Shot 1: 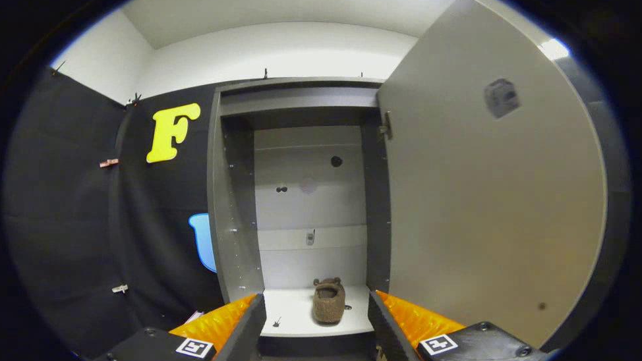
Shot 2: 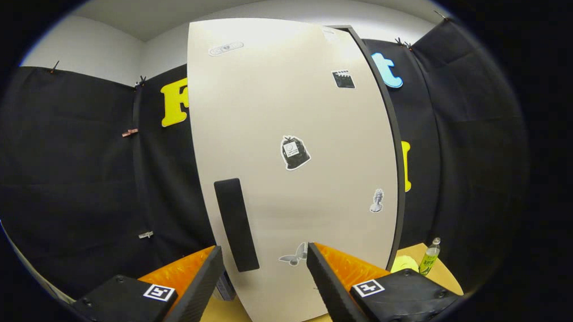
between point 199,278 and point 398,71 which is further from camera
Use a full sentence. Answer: Depth comparison of point 199,278 and point 398,71: the farther is point 398,71.
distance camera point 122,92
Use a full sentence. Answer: Point 122,92 lies at roughly 26.7 inches from the camera.
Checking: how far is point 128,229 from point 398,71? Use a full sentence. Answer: The distance separating point 128,229 and point 398,71 is roughly 66.1 inches.
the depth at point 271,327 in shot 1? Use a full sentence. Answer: The distance between the camera and point 271,327 in shot 1 comes out to 14.2 inches.
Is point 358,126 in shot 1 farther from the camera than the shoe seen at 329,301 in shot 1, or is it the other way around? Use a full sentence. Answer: Comparing how far point 358,126 in shot 1 and the shoe seen at 329,301 in shot 1 are from the camera, the farther is point 358,126 in shot 1.
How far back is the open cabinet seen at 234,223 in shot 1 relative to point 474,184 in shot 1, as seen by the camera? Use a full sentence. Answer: Depth-wise, the open cabinet seen at 234,223 in shot 1 exceeds point 474,184 in shot 1 by 10.4 inches.
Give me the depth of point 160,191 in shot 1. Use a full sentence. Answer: Point 160,191 in shot 1 lies at roughly 27.2 inches from the camera.
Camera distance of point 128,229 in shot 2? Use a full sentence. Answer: Point 128,229 in shot 2 sits 24.3 inches from the camera.
